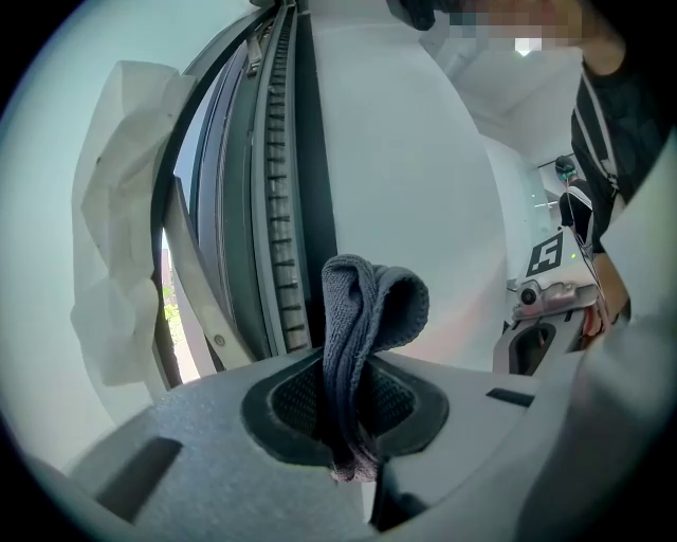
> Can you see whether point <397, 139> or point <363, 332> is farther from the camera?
point <397, 139>
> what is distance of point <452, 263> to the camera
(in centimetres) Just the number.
16.0
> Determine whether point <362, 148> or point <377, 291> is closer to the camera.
point <377, 291>
